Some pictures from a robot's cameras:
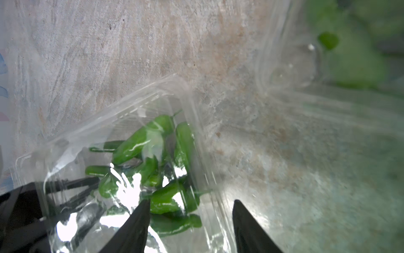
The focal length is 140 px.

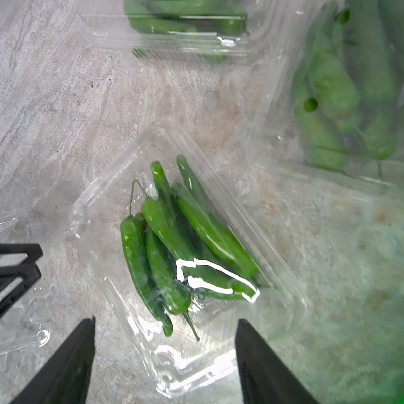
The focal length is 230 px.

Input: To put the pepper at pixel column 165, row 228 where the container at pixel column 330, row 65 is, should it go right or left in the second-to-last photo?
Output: Right
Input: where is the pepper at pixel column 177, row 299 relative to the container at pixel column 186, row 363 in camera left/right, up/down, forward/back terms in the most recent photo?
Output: 0.010 m to the left; 0.077 m up; 0.037 m back
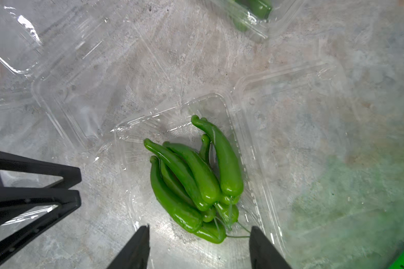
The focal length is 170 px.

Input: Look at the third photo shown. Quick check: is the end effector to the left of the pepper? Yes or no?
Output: No
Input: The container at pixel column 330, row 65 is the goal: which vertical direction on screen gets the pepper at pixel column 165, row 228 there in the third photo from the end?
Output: Up
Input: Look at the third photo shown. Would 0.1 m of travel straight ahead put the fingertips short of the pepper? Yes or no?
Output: No
